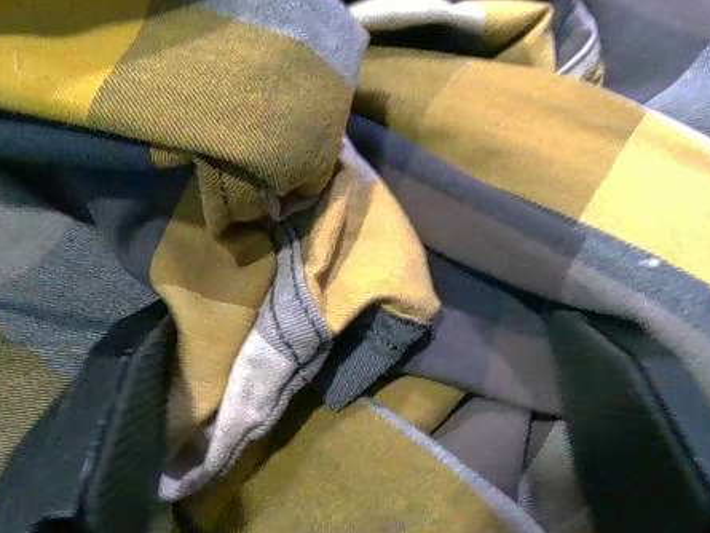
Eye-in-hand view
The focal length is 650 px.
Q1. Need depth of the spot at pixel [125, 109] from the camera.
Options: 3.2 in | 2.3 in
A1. 3.2 in

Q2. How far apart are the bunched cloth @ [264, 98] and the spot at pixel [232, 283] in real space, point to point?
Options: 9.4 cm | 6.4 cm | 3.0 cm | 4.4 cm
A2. 3.0 cm

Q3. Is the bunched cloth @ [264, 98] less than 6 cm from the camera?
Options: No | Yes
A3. No

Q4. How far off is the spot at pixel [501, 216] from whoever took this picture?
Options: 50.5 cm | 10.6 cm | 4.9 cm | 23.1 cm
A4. 10.6 cm

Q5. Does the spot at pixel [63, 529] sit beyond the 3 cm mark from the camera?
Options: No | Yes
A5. Yes

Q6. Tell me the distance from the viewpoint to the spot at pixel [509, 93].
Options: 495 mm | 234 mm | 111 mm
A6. 111 mm

